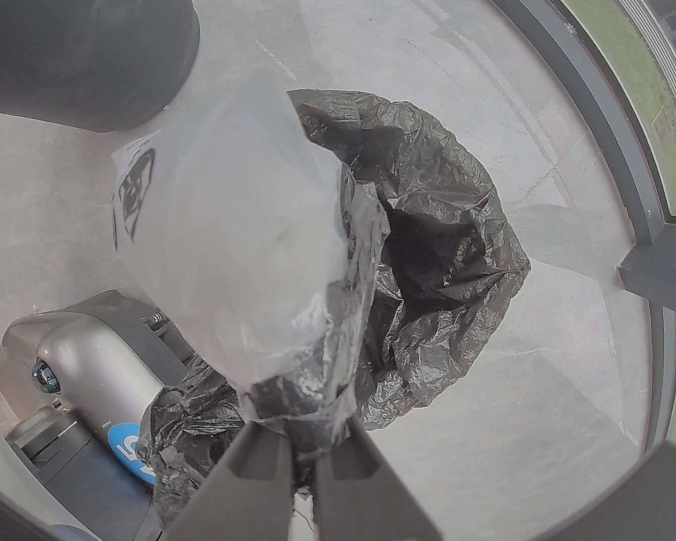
Which has the larger depth value, the point at (138, 410) or the point at (440, 445)? Return JSON. Answer: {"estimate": "point at (440, 445)"}
Estimate the camera's range to the point at (356, 38). Report lengths in centimeters. Return JSON. Answer: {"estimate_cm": 30.8}
The point at (366, 119) is how far from the camera, in centimeters? Return JSON. Answer: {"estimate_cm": 13.2}
What is the depth value of the point at (100, 423), in centimeters? Return JSON. Answer: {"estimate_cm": 20.3}
Could you work out the distance between the point at (493, 357) and the point at (366, 119), in centimeters? Return JSON. Answer: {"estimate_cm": 47.8}
Next, the distance between the point at (138, 410) and the point at (440, 445). Report lengths in centimeters. Return JSON. Answer: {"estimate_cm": 56.3}
Tell me the distance from the viewpoint to the point at (493, 357). Report lengths in centimeters. Return JSON. Answer: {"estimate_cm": 44.6}
